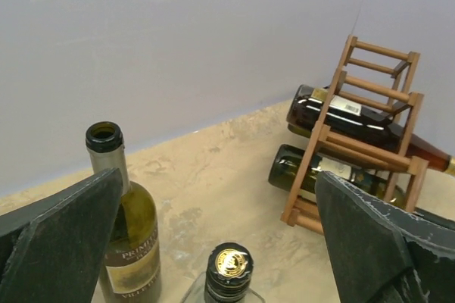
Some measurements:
Question: Would moving the label seen at (x=132, y=265) a bit to the left, as the camera sees it, bring it sideways closer to the wine bottle seen at (x=287, y=162)?
Answer: no

Question: If a flash went off at the camera, which object would its light reach last, the wine bottle seen at (x=287, y=162) or the label seen at (x=132, y=265)?
Answer: the wine bottle

Question: Were both items moved onto the same ray from the camera without changing their distances, which would be the occluder, the wine bottle seen at (x=287, y=162) or the label seen at (x=132, y=265)?
Answer: the label

Question: From the camera's view, a person staring at the label seen at (x=132, y=265) hears 'look at the wine bottle seen at (x=287, y=162)'. Which way do they turn, left or right?
Answer: right

